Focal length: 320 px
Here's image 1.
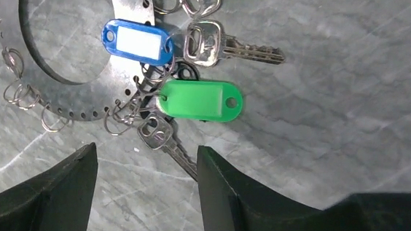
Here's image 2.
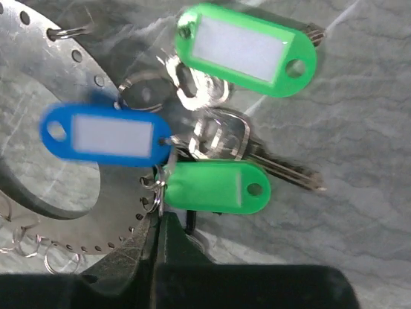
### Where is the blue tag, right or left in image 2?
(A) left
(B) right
(A)

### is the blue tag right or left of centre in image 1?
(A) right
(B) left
(B)

